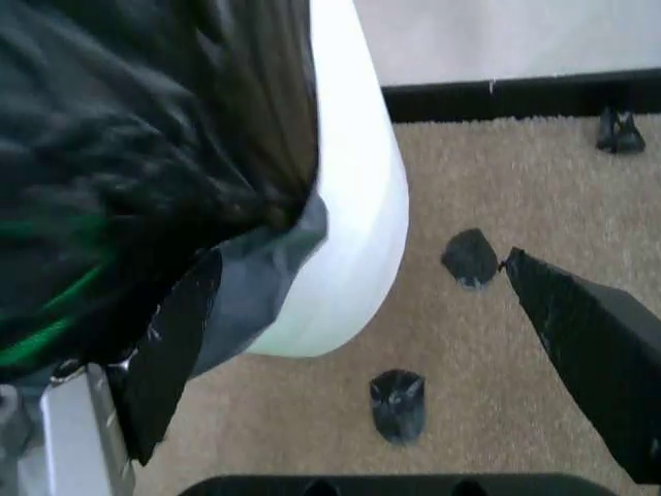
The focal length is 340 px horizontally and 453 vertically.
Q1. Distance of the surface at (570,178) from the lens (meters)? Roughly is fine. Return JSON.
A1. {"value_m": 0.44}

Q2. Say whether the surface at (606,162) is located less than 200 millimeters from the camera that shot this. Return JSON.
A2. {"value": false}

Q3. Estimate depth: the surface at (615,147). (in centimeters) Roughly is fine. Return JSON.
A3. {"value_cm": 43}

